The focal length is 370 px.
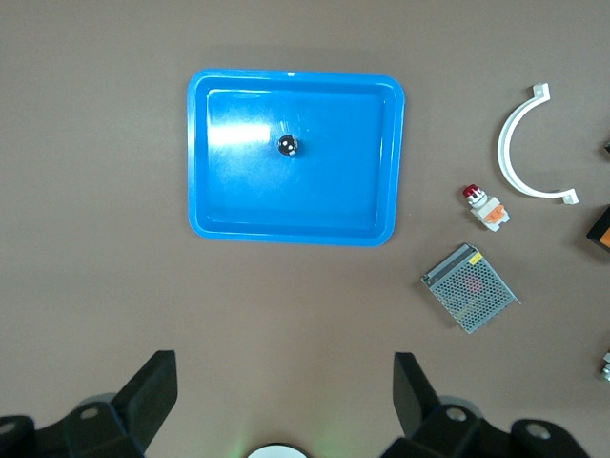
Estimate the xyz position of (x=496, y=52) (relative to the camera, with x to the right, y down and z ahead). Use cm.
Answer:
(29.4, -28.2, 57.1)

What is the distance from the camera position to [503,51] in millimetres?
571

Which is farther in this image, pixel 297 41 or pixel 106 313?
pixel 106 313

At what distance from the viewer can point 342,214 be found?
2.033 ft

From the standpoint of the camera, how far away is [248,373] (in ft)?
2.218

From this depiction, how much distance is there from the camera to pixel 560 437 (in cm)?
9.4

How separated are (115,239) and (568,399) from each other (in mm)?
866

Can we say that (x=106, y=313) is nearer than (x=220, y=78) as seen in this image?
No

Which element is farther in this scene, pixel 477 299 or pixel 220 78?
pixel 477 299

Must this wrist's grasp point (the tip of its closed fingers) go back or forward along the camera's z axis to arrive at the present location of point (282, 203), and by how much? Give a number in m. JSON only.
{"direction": "forward", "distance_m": 0.453}

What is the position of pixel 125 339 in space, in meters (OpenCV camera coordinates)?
(-0.332, 0.193, 0.667)

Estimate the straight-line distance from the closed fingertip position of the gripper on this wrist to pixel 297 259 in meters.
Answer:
0.471

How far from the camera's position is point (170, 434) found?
0.702 meters

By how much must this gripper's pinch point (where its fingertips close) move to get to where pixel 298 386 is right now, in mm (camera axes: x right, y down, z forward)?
(-7, 221, 515)

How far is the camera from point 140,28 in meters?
0.572

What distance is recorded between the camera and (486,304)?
607mm

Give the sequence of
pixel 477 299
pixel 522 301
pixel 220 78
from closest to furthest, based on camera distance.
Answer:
1. pixel 220 78
2. pixel 477 299
3. pixel 522 301

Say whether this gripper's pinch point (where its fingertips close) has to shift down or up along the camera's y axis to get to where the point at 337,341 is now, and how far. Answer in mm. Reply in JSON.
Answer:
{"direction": "down", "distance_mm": 131}

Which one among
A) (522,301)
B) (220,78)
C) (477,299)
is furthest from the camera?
(522,301)

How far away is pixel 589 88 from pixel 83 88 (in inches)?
31.74

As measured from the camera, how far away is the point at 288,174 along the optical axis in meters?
0.609

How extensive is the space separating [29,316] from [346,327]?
572mm

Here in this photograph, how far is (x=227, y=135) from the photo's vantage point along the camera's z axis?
1.966 ft

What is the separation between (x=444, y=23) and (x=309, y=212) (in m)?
0.360

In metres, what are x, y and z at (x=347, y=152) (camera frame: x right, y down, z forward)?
(0.064, -0.132, 0.602)

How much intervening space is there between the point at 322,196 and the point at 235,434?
0.481m

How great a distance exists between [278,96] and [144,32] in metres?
0.231
